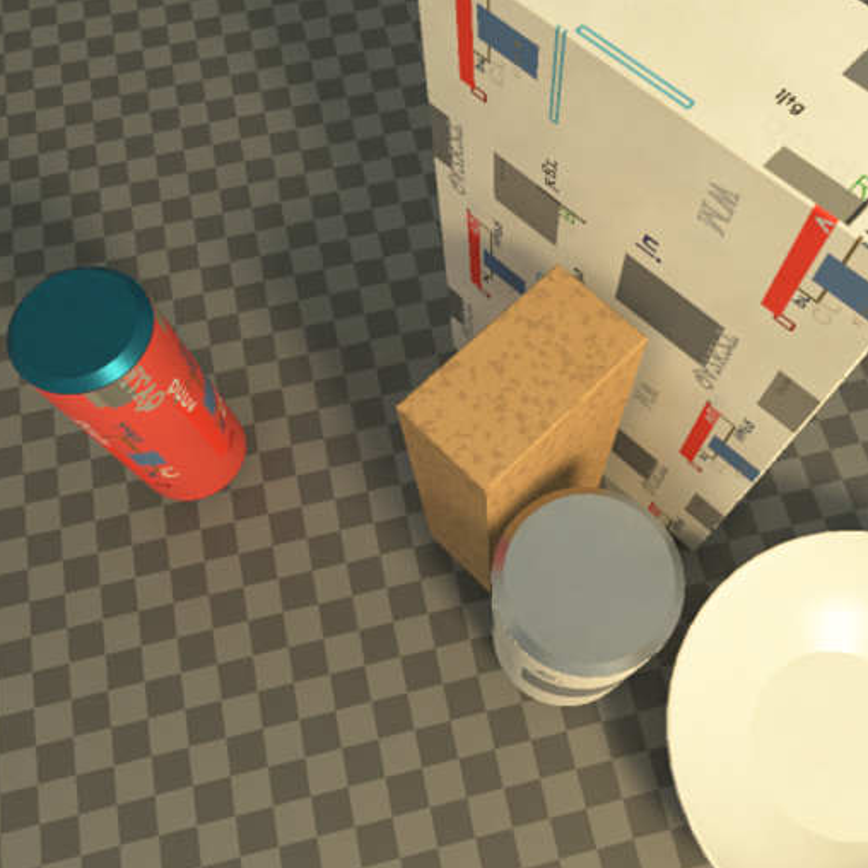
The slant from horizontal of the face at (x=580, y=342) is 0°.
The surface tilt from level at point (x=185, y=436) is 90°.
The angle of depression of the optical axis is 68°.
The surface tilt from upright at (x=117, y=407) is 0°.
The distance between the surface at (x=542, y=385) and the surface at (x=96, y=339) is 0.162 m.
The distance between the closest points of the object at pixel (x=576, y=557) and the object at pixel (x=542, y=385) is 0.004 m.
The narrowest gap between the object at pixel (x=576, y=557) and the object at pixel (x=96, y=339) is 0.145 m.
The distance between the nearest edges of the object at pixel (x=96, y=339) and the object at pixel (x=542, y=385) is 0.101 m.
